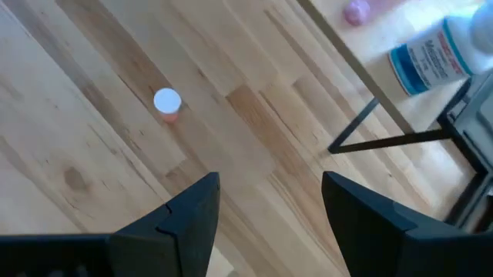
The off-center distance of the blue label at pixel (431, 54) from the gripper centerline is one hundred thirty millimetres right.
Along where the gripper points, the separation between its tips and the blue label at pixel (431, 54) is one hundred ten millimetres.
